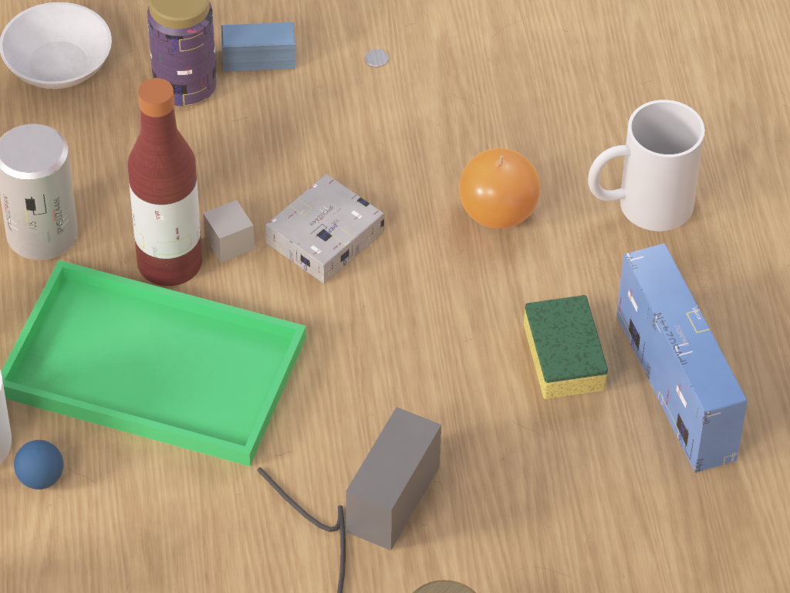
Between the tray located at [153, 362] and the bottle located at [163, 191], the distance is 0.16 m.
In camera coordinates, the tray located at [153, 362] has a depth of 2.57 m.
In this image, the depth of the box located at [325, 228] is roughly 2.64 m.
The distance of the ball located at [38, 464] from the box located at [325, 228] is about 0.36 m.
